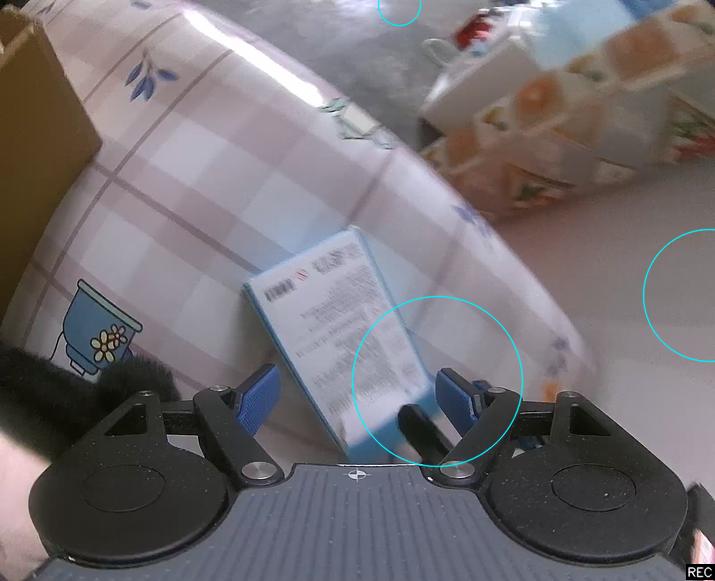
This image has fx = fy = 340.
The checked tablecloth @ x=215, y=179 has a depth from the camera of 6.7 in.
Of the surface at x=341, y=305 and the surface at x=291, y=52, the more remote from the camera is the surface at x=291, y=52.
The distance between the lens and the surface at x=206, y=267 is 6.6 in.
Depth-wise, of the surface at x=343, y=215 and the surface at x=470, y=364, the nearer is the surface at x=343, y=215.
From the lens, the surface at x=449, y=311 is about 8.7 in away.
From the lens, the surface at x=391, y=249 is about 8.2 in away.
